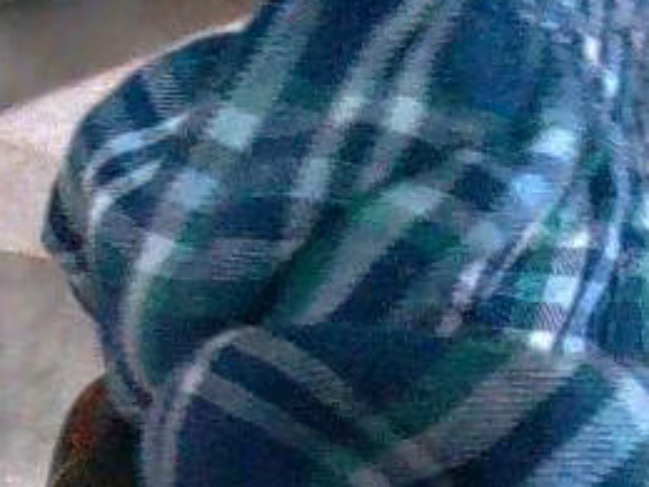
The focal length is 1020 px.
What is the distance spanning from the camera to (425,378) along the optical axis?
0.199 feet

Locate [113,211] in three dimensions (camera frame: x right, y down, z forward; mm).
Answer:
(-16, -2, 77)

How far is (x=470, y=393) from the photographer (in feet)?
0.197

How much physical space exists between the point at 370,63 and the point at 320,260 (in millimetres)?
16

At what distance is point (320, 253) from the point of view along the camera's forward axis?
0.232 feet

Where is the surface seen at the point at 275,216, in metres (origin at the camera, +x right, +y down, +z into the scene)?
(-0.003, -0.002, 0.072)

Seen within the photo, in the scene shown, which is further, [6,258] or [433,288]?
[6,258]

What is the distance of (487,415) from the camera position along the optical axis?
0.195 feet

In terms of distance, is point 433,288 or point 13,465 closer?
point 433,288

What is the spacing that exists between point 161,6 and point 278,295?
3.417 ft

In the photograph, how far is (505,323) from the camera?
0.228ft

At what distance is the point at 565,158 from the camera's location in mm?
75

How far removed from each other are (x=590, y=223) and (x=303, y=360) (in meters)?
0.026

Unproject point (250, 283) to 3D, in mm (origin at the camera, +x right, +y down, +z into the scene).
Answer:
(-5, 3, 70)

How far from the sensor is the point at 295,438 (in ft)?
0.195

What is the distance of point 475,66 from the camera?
0.253 feet

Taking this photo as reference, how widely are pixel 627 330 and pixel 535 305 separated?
0.037ft

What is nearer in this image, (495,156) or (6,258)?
(495,156)

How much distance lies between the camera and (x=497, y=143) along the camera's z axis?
2.93 inches

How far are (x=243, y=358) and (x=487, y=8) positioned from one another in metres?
0.035
